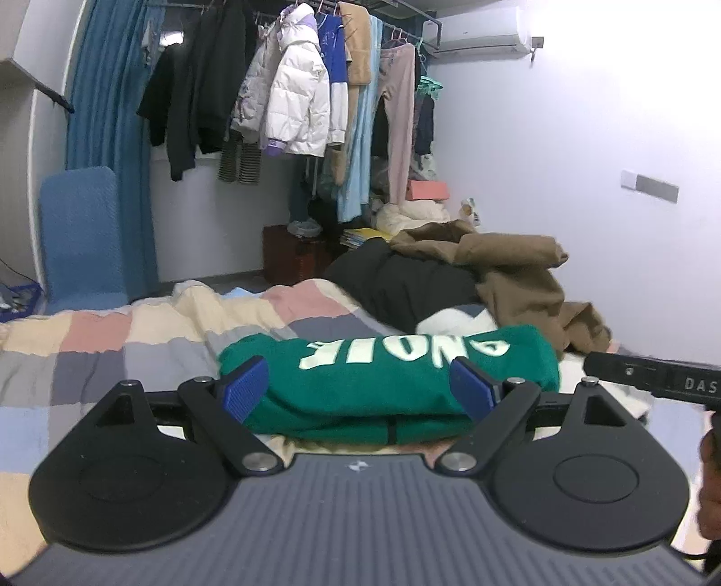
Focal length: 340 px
1. From this vantage point, how far off is the green sweatshirt at <388, 383>? [metres]
0.48
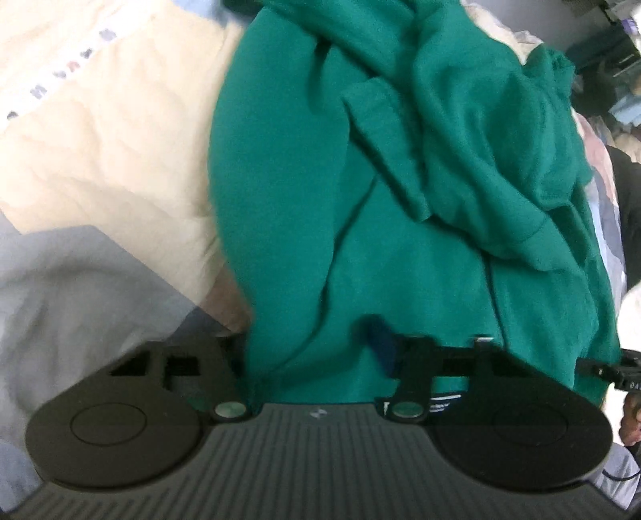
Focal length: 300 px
2. From this vantage point, how far off is the surface at <470, 191>? [metres]
0.21
